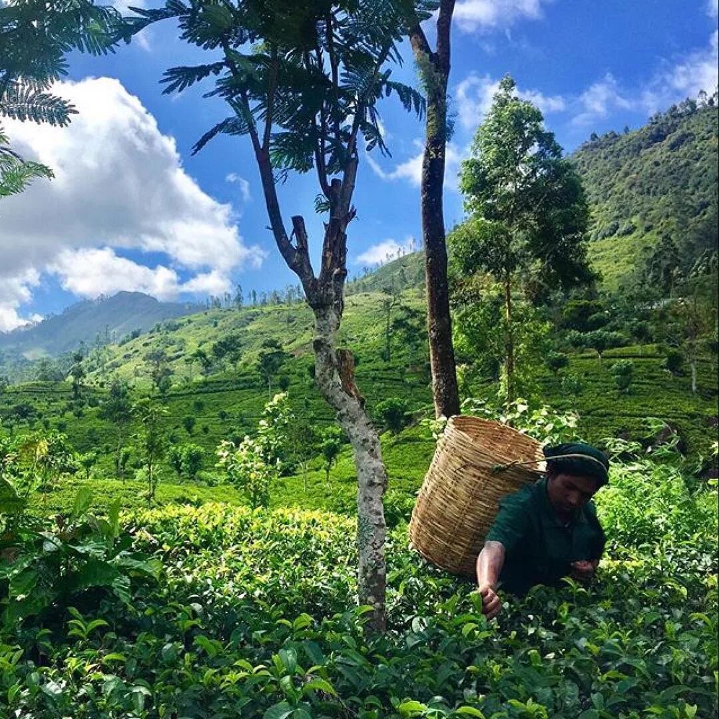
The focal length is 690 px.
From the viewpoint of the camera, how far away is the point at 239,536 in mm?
4465

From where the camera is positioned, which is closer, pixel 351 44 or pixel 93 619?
pixel 93 619

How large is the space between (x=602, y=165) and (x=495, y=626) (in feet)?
267

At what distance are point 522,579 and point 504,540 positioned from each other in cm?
34

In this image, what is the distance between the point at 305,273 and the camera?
3021 mm

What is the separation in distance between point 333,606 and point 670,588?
143 cm

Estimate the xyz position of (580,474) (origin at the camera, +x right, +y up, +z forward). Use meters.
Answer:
(0.85, -0.44, 2.66)

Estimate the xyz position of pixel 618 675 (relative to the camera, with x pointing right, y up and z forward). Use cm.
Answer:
(68, -83, 181)

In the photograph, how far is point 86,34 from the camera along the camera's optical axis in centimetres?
385

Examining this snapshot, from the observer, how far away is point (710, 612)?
248 cm

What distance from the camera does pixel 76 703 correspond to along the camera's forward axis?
1.90 m

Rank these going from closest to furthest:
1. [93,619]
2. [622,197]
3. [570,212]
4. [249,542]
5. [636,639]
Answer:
[636,639]
[93,619]
[249,542]
[570,212]
[622,197]

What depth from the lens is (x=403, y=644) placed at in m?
2.28

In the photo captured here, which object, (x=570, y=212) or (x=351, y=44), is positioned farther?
(x=570, y=212)

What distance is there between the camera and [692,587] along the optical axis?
9.59 feet

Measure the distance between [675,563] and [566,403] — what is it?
21877 millimetres

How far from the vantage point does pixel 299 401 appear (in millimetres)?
32094

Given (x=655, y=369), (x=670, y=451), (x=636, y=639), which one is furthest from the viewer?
(x=655, y=369)

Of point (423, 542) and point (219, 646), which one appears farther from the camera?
point (423, 542)

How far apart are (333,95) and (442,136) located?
288cm

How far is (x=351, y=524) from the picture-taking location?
531cm

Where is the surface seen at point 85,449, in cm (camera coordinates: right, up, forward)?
(-855, -279, 2147)

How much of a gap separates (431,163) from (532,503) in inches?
168
